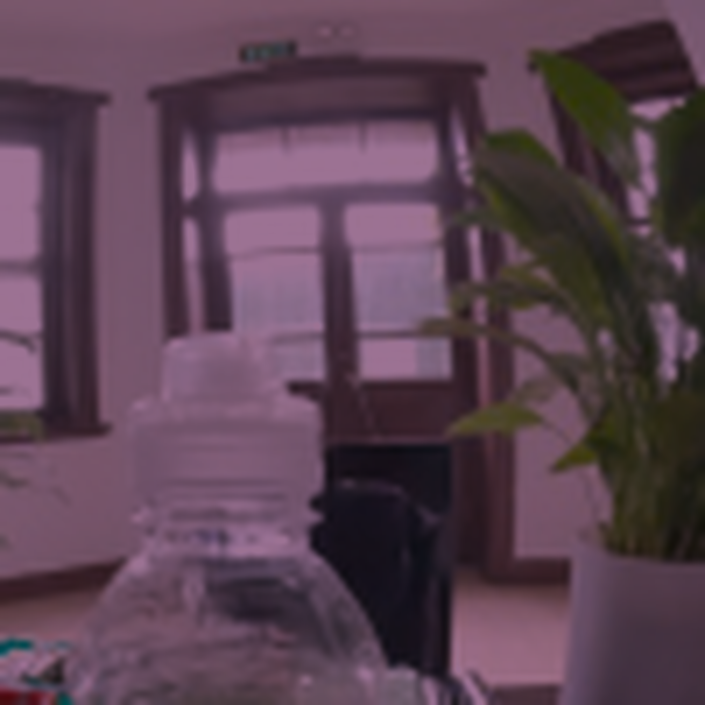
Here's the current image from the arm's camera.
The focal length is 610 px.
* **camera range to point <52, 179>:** 3.22 meters.
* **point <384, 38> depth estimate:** 3.21 meters.
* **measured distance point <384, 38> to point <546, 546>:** 2.90 meters.
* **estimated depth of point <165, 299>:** 3.21 meters.
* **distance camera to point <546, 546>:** 3.04 meters.
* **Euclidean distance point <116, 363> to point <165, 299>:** 0.44 meters.
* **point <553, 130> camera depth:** 3.14 meters.
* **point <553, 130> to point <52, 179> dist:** 2.81 meters.
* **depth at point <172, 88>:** 3.20 meters.
